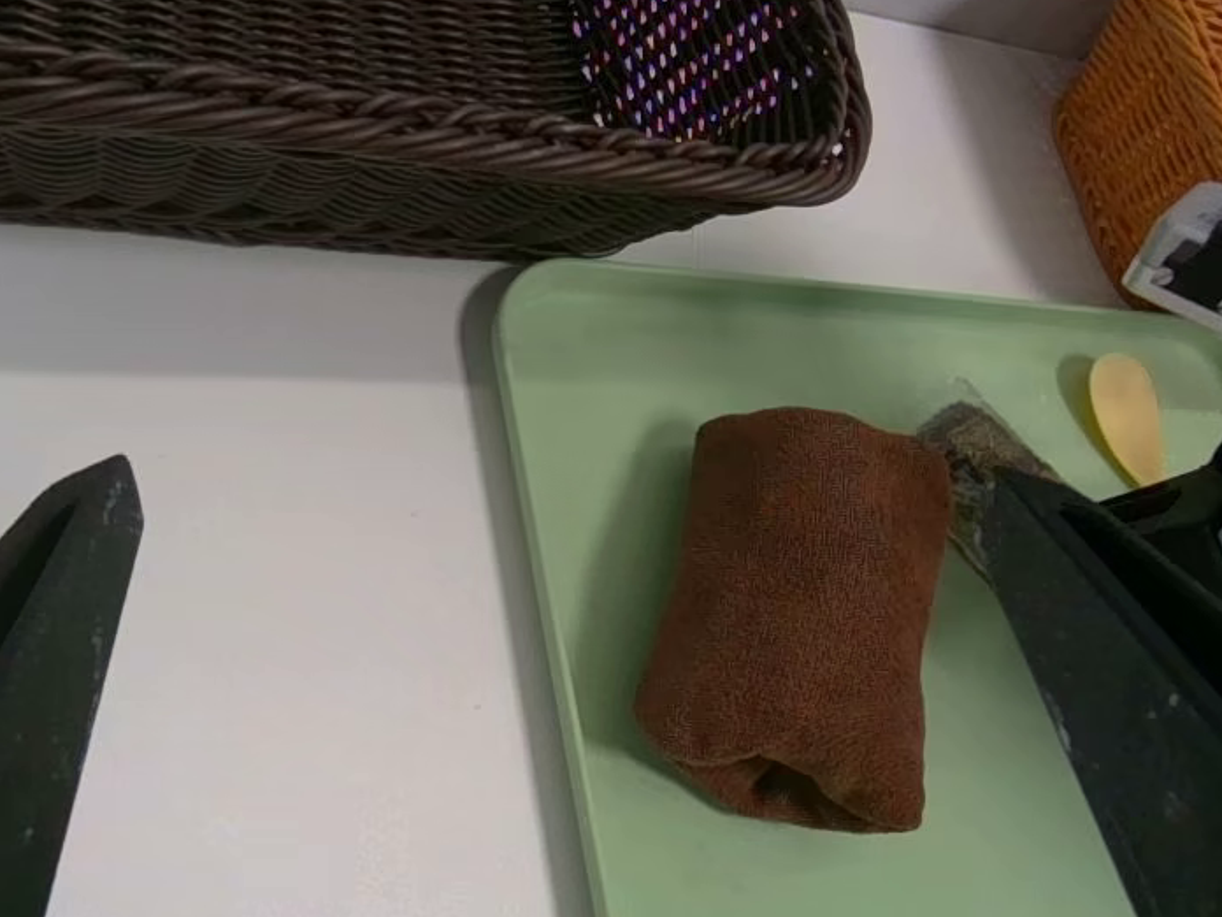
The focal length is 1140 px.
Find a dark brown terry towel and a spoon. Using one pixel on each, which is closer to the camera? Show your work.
Dark brown terry towel: at (783, 668), depth ≈ 30.1 cm
Spoon: at (1126, 410), depth ≈ 47.5 cm
Comparison: 30.1 < 47.5
Closer: dark brown terry towel
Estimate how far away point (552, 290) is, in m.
0.389
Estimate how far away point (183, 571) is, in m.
0.311
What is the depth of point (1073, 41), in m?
0.572
